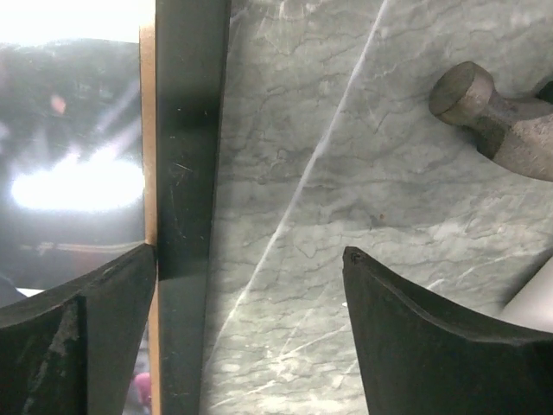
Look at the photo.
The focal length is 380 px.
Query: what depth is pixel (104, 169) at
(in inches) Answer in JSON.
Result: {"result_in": 5.3}
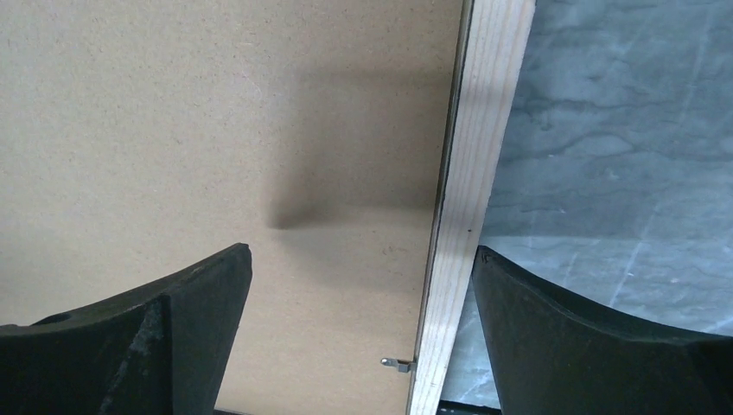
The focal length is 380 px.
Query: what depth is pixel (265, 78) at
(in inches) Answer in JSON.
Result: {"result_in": 5.1}
